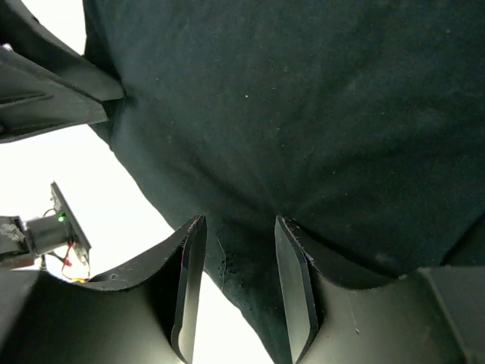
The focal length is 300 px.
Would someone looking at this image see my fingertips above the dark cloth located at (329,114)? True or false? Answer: False
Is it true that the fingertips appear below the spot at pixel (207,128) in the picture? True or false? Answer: True
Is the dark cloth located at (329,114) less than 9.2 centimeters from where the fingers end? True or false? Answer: True
